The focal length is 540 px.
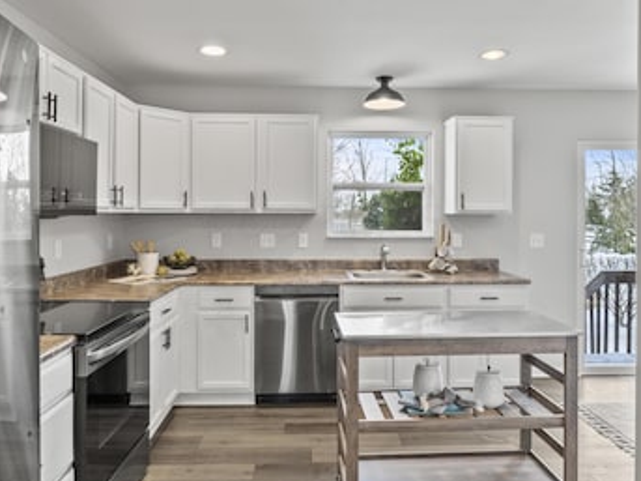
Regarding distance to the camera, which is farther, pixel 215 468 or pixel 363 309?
pixel 363 309

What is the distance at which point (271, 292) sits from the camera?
3932 millimetres

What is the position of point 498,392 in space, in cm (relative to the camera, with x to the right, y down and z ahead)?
(80, 68, 244)

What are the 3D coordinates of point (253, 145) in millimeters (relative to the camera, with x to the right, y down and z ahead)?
(-538, -769, 4285)

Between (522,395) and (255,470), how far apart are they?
144 centimetres

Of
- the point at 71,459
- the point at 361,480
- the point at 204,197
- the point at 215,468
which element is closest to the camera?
the point at 71,459

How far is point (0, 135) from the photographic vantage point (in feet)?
3.68

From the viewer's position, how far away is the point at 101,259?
404cm

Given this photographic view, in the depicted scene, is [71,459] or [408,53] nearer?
[71,459]

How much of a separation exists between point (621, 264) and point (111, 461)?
14.5 ft

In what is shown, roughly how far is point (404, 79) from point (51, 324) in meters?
3.19

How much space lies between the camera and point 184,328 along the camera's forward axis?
3774 mm

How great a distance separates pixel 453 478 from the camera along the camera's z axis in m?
2.45

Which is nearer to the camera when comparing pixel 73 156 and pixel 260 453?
pixel 73 156

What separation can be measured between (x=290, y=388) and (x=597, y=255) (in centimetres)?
297

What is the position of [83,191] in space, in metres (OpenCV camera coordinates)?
(-1.17, -0.24, 2.64)

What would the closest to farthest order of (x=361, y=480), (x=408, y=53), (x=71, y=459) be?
1. (x=71, y=459)
2. (x=361, y=480)
3. (x=408, y=53)

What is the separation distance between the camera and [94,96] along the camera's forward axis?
3191 mm

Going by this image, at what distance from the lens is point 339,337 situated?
2362 mm

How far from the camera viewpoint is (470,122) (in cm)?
433

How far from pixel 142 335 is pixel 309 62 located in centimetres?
221

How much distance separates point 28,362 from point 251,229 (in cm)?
331

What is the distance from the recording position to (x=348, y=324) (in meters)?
2.47
